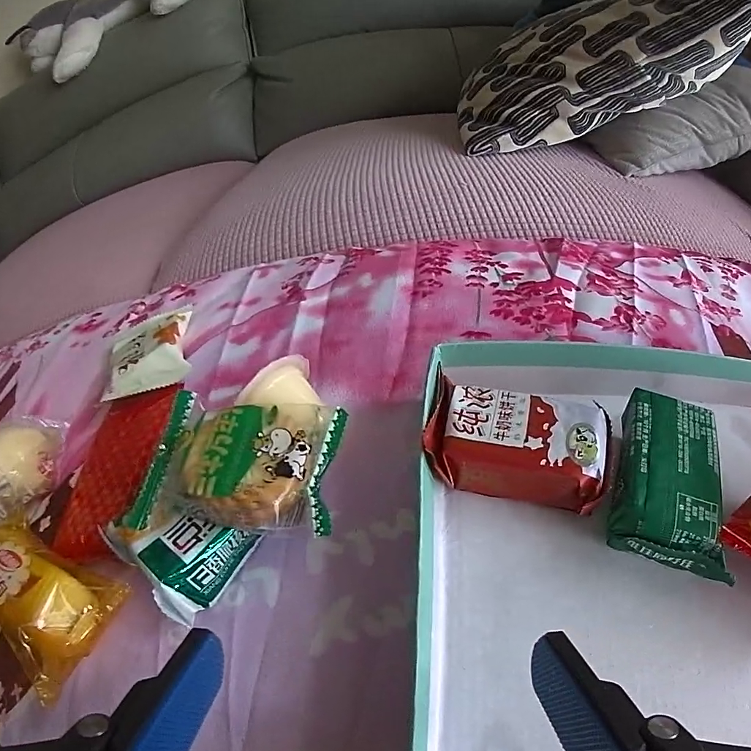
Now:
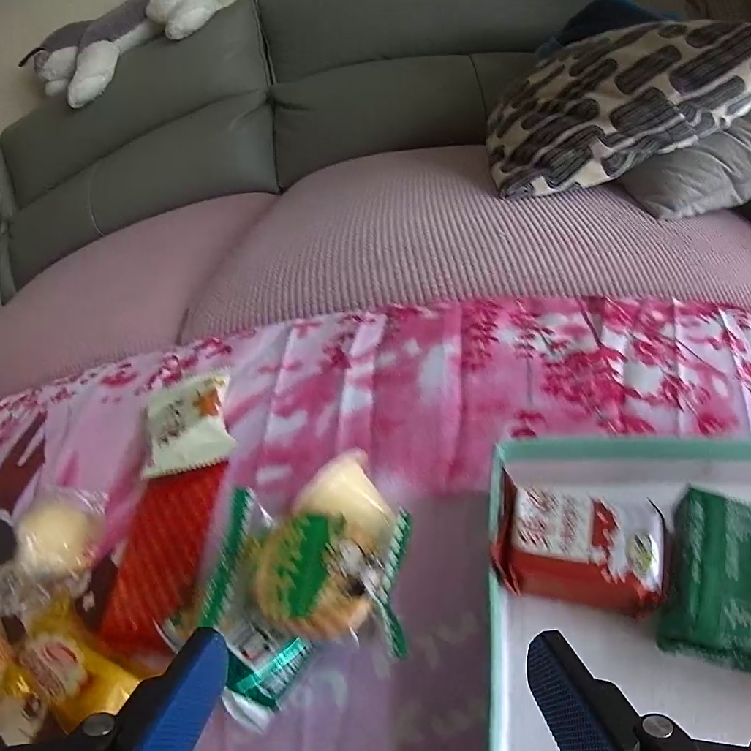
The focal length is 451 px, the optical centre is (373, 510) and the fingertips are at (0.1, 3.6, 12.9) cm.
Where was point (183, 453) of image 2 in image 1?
[141, 378]
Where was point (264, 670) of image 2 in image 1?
[194, 561]
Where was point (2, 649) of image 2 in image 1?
out of view
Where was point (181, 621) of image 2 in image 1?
[122, 522]
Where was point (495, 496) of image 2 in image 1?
[430, 391]
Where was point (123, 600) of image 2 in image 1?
[76, 517]
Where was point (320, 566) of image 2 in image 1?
[250, 451]
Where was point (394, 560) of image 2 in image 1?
[325, 449]
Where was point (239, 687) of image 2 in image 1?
[171, 580]
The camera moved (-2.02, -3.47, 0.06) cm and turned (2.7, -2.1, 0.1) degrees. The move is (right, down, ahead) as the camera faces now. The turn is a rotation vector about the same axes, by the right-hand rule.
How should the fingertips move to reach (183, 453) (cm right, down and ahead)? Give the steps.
Same point in image 1: (141, 378)
Lens distortion: too large to triangulate
Depth ~ 24.3 cm
Right of the camera ~ -11.0 cm
Down from the camera ~ -3.3 cm
Offset = (right, down, depth) - fingertips = (-11.0, -3.3, 24.3) - (0.1, 3.6, 12.9) = (-11.1, -6.9, 11.4) cm
Between the fingers? no
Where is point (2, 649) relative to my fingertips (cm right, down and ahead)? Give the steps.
Same point in image 1: out of view, so can't triangulate
Depth ~ 19.0 cm
Right of the camera ~ -22.1 cm
Down from the camera ~ 8.2 cm
Offset = (right, down, depth) - fingertips = (-22.1, 8.2, 19.0) - (0.1, 3.6, 12.9) = (-22.2, 4.6, 6.1) cm
Between the fingers? no
